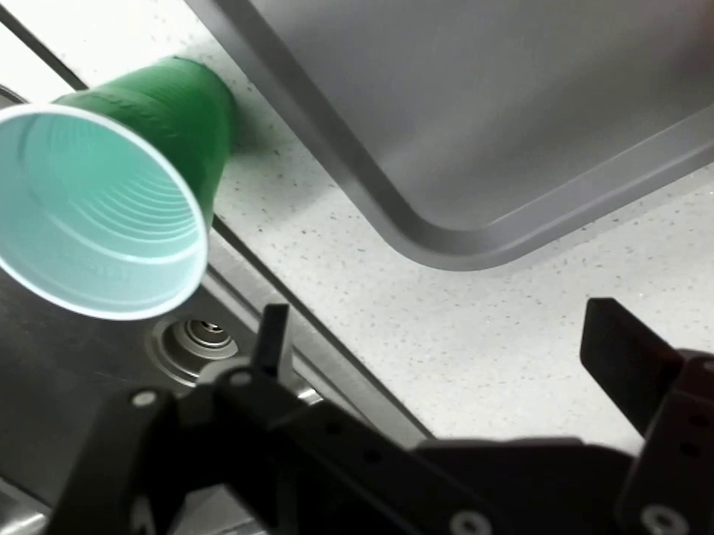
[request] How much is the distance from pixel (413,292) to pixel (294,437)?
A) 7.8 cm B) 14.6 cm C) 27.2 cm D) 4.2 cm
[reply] C) 27.2 cm
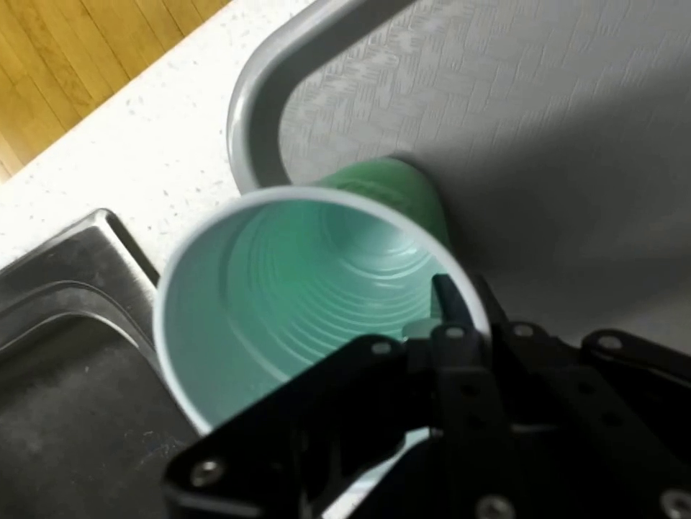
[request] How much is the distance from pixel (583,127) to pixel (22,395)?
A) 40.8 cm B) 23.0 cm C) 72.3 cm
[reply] A) 40.8 cm
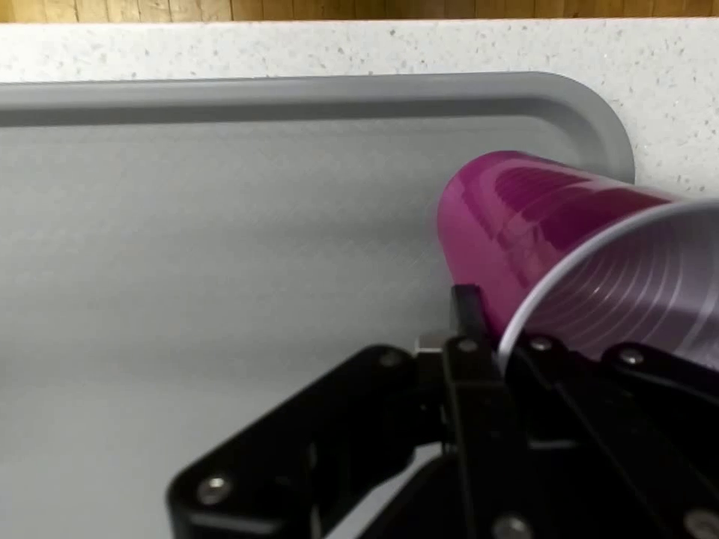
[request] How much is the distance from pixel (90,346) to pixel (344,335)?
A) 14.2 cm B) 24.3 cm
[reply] A) 14.2 cm
